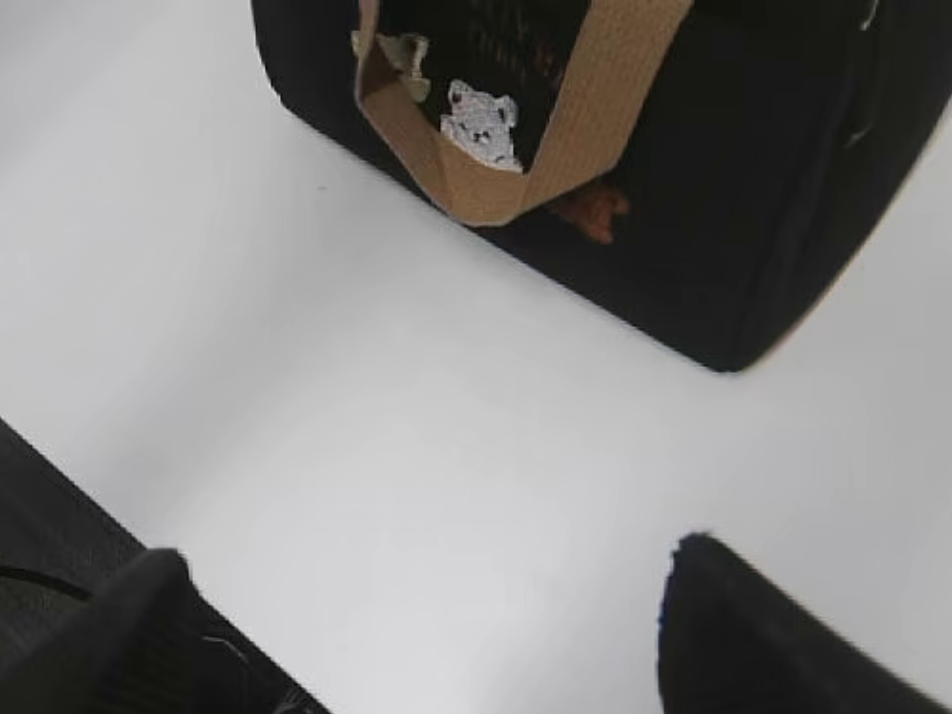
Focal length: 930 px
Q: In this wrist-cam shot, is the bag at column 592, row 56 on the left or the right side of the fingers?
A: Right
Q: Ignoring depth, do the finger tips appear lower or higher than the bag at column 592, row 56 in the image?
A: Lower
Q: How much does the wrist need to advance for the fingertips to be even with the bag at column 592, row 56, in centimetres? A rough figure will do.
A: ~21 cm
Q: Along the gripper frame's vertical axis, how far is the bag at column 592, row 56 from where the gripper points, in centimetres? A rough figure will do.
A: 6 cm up
